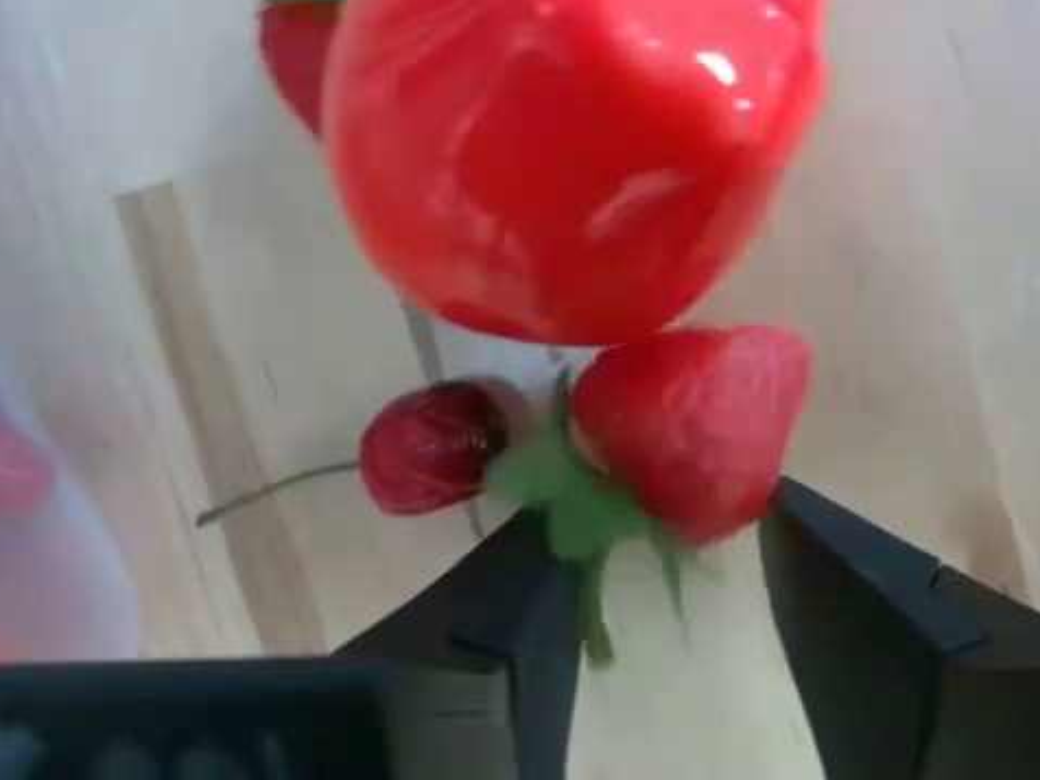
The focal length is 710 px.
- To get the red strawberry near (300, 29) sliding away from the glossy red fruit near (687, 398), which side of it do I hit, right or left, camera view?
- right
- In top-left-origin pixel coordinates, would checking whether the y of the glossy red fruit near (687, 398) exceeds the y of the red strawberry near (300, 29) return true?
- yes
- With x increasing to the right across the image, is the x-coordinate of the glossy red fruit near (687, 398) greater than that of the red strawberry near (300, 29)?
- yes
